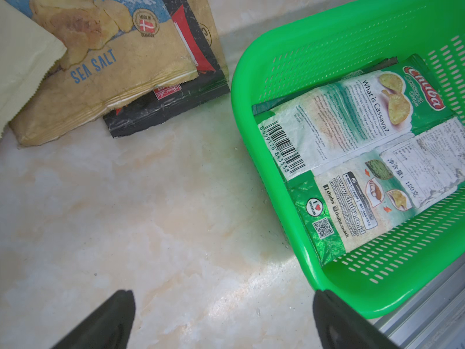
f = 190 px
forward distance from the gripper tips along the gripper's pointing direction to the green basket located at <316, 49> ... 18.2 centimeters
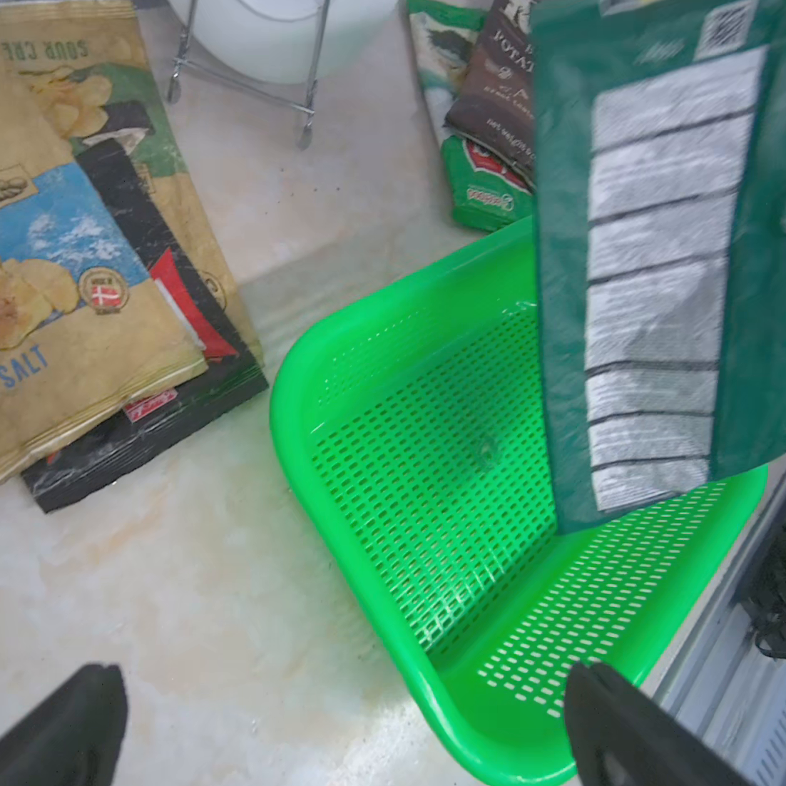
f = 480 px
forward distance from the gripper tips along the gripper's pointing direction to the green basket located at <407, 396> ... 28.4 centimeters
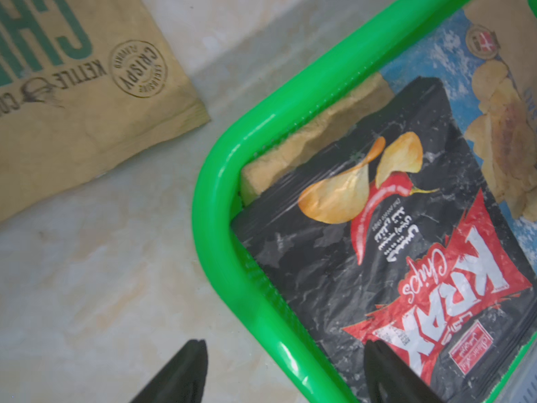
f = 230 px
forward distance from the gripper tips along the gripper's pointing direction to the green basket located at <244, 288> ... 3.8 centimeters
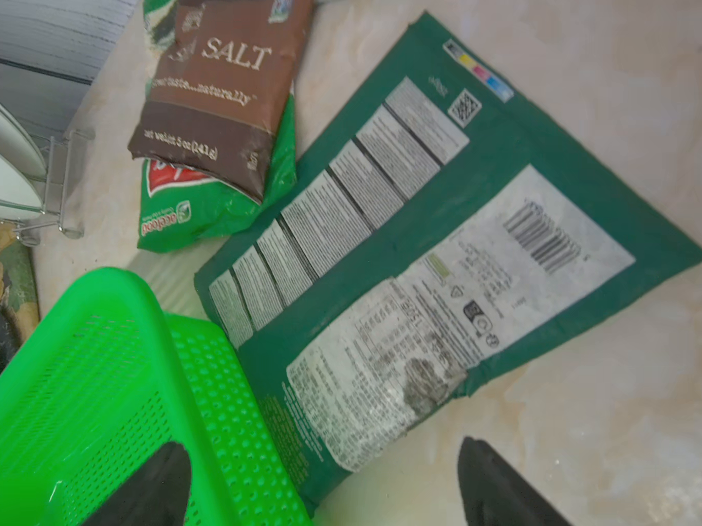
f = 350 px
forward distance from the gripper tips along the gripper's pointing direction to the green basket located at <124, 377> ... 15.0 centimeters
